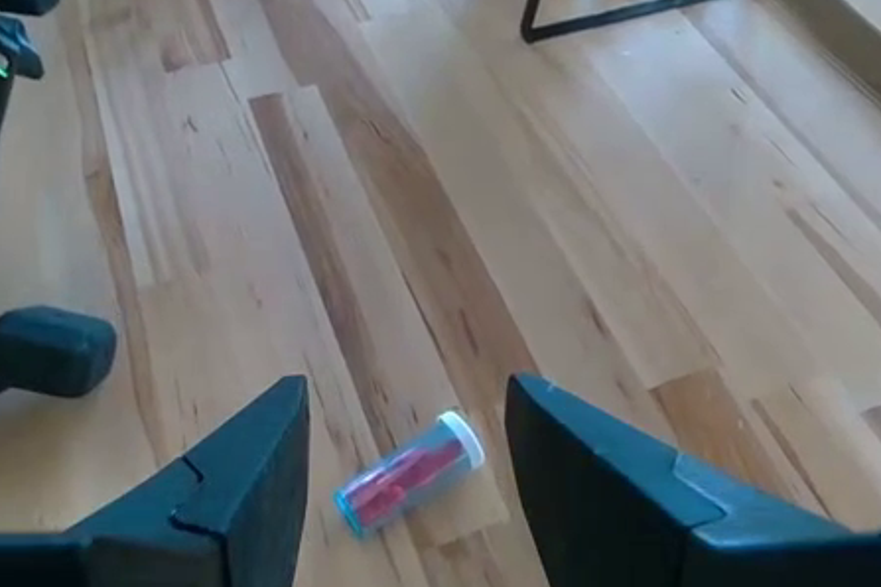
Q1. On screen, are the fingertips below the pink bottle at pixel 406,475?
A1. no

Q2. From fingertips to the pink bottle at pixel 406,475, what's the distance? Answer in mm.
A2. ~171mm

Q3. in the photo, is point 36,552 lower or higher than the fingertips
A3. lower

